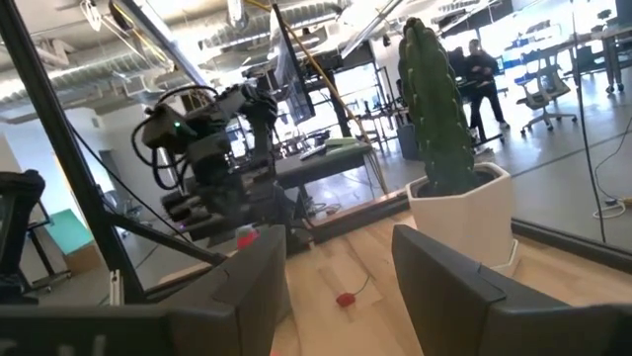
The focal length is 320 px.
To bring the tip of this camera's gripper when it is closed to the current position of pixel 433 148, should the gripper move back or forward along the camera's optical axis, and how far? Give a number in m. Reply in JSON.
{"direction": "forward", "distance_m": 0.319}

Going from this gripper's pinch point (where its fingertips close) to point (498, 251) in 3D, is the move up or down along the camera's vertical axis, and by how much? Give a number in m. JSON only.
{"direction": "down", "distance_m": 0.075}

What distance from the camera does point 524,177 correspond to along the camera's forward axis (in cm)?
290.6

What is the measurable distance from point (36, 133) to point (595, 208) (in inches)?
227.19

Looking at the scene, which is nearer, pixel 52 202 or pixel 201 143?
pixel 201 143

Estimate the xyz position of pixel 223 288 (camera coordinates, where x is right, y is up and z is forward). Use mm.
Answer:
(-18, -21, 64)

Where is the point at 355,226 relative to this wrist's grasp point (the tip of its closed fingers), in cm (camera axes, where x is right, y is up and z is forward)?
(9.2, -9.7, 68.5)

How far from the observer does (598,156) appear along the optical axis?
9.149 feet

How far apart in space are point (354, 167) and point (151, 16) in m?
3.305

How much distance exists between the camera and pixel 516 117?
4.294m

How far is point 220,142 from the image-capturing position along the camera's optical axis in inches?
20.01

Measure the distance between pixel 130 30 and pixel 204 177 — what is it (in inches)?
168.45

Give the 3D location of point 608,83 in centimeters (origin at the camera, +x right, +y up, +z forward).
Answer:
(359.3, 117.3, 386.7)

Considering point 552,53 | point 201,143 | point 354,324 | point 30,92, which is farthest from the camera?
point 552,53

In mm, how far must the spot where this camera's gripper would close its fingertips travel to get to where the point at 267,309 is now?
40

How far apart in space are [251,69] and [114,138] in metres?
2.291

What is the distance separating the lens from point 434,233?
1.425 ft

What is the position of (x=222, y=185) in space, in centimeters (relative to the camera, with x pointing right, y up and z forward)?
(-14.7, -0.9, 52.0)

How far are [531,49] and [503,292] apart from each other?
5.127m

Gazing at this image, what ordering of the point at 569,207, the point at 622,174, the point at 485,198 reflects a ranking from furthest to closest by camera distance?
the point at 622,174
the point at 569,207
the point at 485,198

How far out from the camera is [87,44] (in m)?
3.937

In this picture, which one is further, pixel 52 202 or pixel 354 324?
pixel 52 202

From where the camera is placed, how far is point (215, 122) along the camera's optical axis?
58.9cm

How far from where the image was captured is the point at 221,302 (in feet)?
0.189

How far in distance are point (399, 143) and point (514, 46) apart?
1914mm

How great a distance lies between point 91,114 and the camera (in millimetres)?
4621

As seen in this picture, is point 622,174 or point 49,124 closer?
point 49,124
